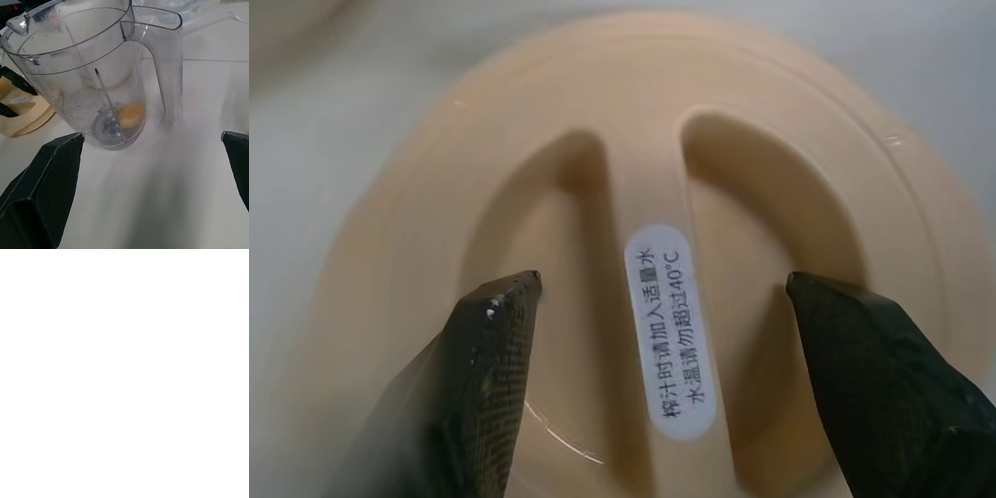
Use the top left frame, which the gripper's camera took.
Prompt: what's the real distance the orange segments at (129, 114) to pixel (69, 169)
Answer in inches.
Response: 7.2 in

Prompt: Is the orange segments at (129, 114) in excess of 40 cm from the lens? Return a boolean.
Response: false

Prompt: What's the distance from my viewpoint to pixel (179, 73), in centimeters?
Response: 20.2 cm

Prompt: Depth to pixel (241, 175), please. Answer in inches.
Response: 3.2 in

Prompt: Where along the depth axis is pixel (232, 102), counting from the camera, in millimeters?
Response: 301 mm

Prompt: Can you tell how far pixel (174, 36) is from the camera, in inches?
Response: 6.2 in

